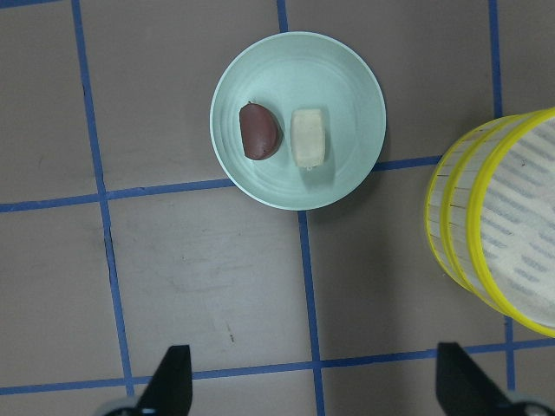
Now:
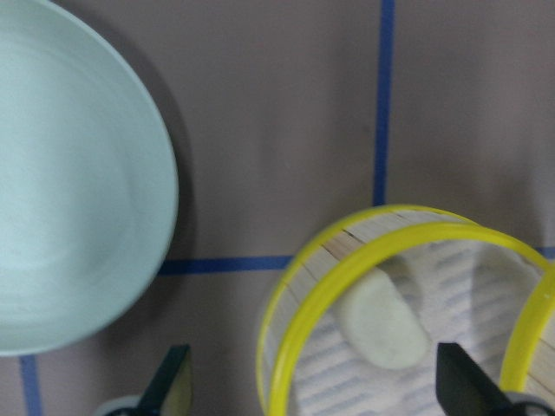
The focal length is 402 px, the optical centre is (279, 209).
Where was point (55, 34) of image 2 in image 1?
[317, 49]
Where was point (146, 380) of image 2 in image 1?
[366, 234]
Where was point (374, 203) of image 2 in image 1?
[492, 119]
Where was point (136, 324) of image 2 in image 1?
[359, 201]
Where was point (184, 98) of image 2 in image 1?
[377, 73]
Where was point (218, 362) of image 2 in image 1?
[406, 223]
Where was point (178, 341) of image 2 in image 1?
[382, 210]
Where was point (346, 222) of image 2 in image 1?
[478, 128]
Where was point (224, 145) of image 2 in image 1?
[400, 95]
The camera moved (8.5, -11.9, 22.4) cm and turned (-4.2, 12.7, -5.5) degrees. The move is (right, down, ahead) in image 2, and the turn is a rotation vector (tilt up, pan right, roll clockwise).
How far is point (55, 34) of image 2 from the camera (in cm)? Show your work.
Match in image 1: (317, 49)
Lens distortion: small
With the camera's turn undone = (317, 49) rotated by (4.2, -12.7, 5.5) degrees = (245, 14)
Disparity in x = 245 - 55 = 190 px
Pixels from centre = 245 - 279 = -34 px
Depth = (focal length * move right - pixels from centre * move ahead) / disparity = (402 * 8.5 - (-34) * 22.4) / 190 = (3417 - (-761.6)) / 190 = 4178.6 / 190 = 22.0 cm
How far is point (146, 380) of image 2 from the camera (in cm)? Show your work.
Match in image 1: (366, 234)
Lens distortion: small
With the camera's turn undone = (366, 234) rotated by (4.2, -12.7, 5.5) degrees = (274, 208)
Disparity in y = 208 - 380 = -172 px
Pixels from centre = 208 - 209 = -1 px
Depth = (focal length * move down - pixels from centre * move ahead) / disparity = (402 * (-11.9) - (-1) * 22.4) / (-172) = (-4783.8 - (-22.4)) / (-172) = -4761.4 / (-172) = 27.7 cm
